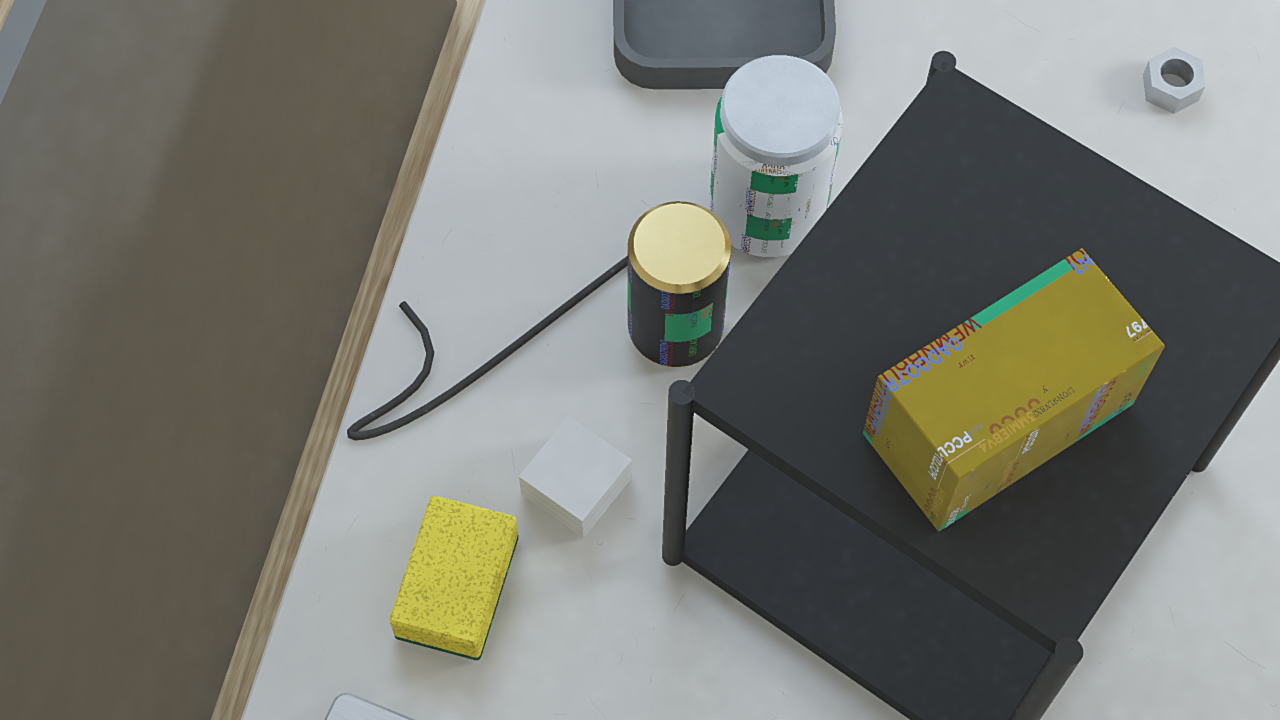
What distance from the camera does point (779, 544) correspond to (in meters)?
1.35

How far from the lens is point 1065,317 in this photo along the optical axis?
3.476ft

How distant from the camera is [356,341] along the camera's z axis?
7.478ft

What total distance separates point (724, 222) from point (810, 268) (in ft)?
0.94

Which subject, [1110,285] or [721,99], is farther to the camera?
[721,99]

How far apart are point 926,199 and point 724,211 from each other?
271 mm

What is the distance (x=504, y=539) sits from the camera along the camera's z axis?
1.33 m

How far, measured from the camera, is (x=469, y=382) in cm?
141.3

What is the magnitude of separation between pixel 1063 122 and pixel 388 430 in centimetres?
53.3

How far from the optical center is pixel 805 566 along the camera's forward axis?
134.7cm

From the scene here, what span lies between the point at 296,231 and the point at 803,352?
975 millimetres

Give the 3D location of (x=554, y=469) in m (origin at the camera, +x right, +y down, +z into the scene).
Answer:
(-0.056, 0.071, 1.356)

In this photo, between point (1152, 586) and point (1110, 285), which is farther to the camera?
point (1152, 586)

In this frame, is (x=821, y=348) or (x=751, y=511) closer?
(x=821, y=348)

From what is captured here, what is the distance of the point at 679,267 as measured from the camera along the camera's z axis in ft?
4.32

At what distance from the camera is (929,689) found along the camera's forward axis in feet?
4.31

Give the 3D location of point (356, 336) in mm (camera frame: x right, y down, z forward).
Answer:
(-310, -26, 2282)
